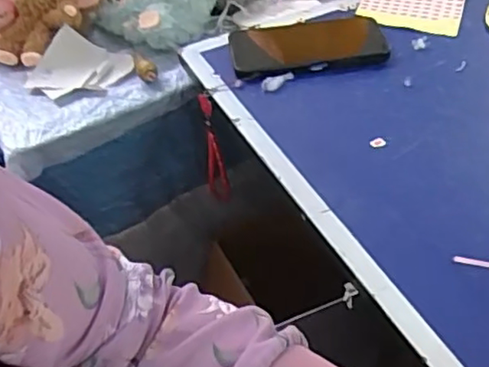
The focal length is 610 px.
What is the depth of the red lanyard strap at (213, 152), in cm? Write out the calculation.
Edge pixels: (200, 93), (222, 199)
Physical size: about 12.2 cm
Apparent size = sqrt((222 - 200)^2 + (199 - 93)^2) = 108 px
Depth = focal length * physical size / apparent size = 610 * 12.2 / 108 = 68.9 cm
